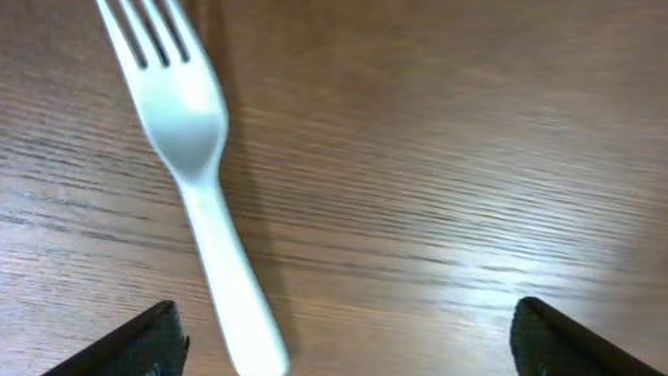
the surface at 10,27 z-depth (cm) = 12
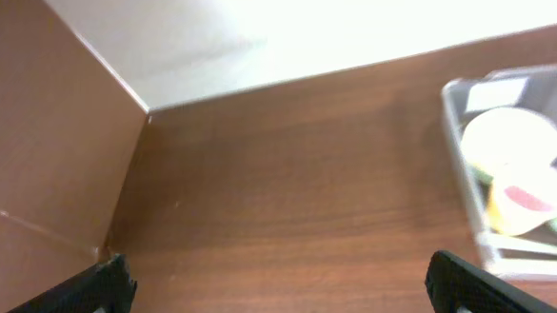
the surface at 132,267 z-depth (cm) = 62
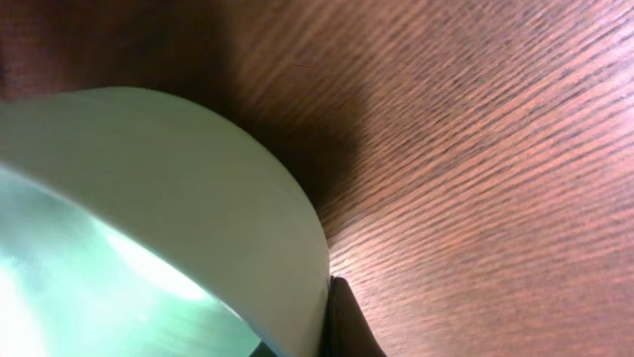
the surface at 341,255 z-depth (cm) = 11
